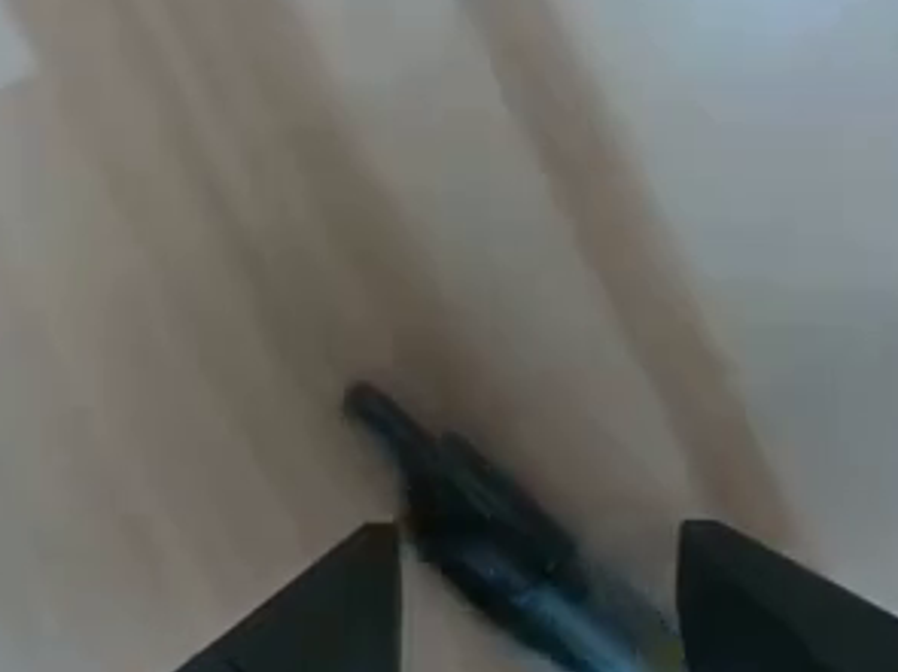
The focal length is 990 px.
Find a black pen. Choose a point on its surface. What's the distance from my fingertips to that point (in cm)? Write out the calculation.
Where the fingertips would meet: at (540, 551), depth ≈ 10.9 cm
Black pen: at (500, 554), depth ≈ 11.1 cm
Ahead = object depth - fingertip depth = 11.1 - 10.9 = 0.2 cm
Right of the fingertips ≈ -0.4 cm
Down from the fingertips ≈ 0.1 cm
Total distance = sqrt(ahead^2 + right^2 + down^2) = sqrt(0.2^2 + (-0.4)^2 + 0.1^2) = 0.5 cm
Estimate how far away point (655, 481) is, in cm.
11.1
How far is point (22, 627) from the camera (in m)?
0.116
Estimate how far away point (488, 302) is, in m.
0.108
